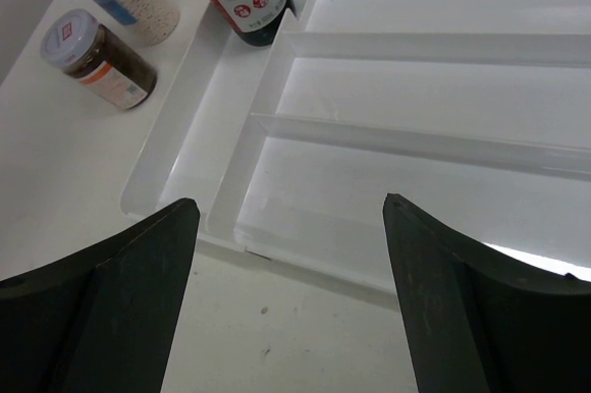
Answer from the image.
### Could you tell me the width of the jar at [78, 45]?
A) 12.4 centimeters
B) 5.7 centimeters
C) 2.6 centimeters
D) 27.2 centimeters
B

